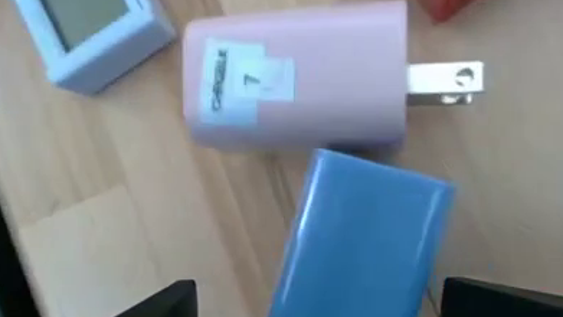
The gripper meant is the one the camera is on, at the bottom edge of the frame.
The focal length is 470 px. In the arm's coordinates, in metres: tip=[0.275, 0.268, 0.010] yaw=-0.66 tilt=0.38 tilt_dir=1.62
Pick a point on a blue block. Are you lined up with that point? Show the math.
Blue block: pixel (353, 303)
Spot straight below the gripper: (326, 299)
Offset right in the image ~ 0.009 m
Offset up in the image ~ 0.005 m
Image right, in the arm's axes = (cos(yaw), sin(yaw)) = (cos(-0.66), sin(-0.66)) = (0.790, -0.613)
Image up, in the arm's axes = (-sin(yaw), cos(yaw)) = (0.613, 0.790)
Move = offset right * image right + offset up * image up = 0.009 * (0.790, -0.613) + 0.005 * (0.613, 0.790) = (0.010, -0.002) m
Target = tip + move = (0.275, 0.268) + (0.010, -0.002) = (0.285, 0.266) m
Distance to move = sqrt(0.010**2 + (-0.002)**2) = 0.010 m
Lined up (within 0.02 m)? 0.010 < 0.02, so yes
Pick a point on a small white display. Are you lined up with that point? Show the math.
Small white display: pixel (87, 18)
Spot straight below the gripper: (326, 299)
Offset right in the image ~ -0.068 m
Offset up in the image ~ 0.073 m
Image right, in the arm's axes = (cos(yaw), sin(yaw)) = (cos(-0.66), sin(-0.66)) = (0.790, -0.613)
Image up, in the arm's axes = (-sin(yaw), cos(yaw)) = (0.613, 0.790)
Move = offset right * image right + offset up * image up = -0.068 * (0.790, -0.613) + 0.073 * (0.613, 0.790) = (-0.009, 0.099) m
Target = tip + move = (0.275, 0.268) + (-0.009, 0.099) = (0.266, 0.367) m
Distance to move = sqrt((-0.009)**2 + 0.099**2) = 0.099 m
Lined up (within 0.02 m)? 0.099 >= 0.02, so no
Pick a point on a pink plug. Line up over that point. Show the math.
Pink plug: pixel (298, 75)
Spot straight below the gripper: (326, 299)
Offset right in the image ~ -0.003 m
Offset up in the image ~ 0.047 m
Image right, in the arm's axes = (cos(yaw), sin(yaw)) = (cos(-0.66), sin(-0.66)) = (0.790, -0.613)
Image up, in the arm's axes = (-sin(yaw), cos(yaw)) = (0.613, 0.790)
Move = offset right * image right + offset up * image up = -0.003 * (0.790, -0.613) + 0.047 * (0.613, 0.790) = (0.026, 0.039) m
Target = tip + move = (0.275, 0.268) + (0.026, 0.039) = (0.301, 0.307) m
Distance to move = sqrt(0.026**2 + 0.039**2) = 0.047 m
Lined up already (within 0.02 m)? 0.047 >= 0.02, so no
